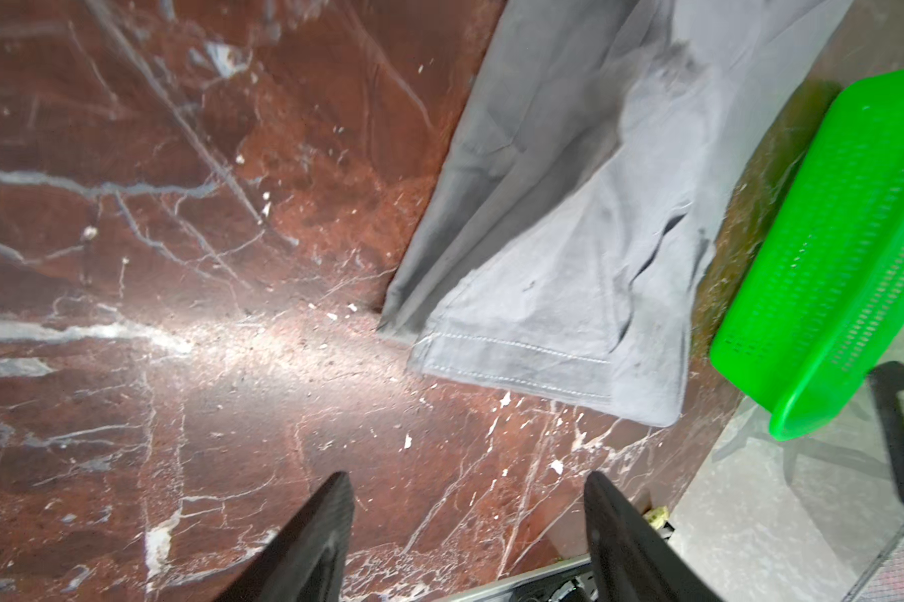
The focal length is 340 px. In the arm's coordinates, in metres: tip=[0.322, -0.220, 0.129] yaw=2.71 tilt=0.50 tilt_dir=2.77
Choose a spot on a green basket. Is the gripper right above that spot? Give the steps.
Green basket: at (858, 246)
Spot straight below the gripper: (361, 311)
Error right in the picture ≈ 0.414 m
Error up in the picture ≈ -0.002 m
Picture right, in the arm's axes = (cos(yaw), sin(yaw)) = (cos(2.71), sin(2.71)) = (-0.908, 0.418)
Picture up, in the arm's axes = (-sin(yaw), cos(yaw)) = (-0.418, -0.908)
Move = error right · picture right + error up · picture up = 0.414 · (-0.908, 0.418) + (-0.002) · (-0.418, -0.908) = (-0.375, 0.175) m
Target = tip + move = (0.322, -0.220) + (-0.375, 0.175) = (-0.053, -0.045) m
Distance to move = √((-0.375)² + 0.175²) = 0.414 m
Lined up (within 0.02 m)? 0.414 ≥ 0.02, so no
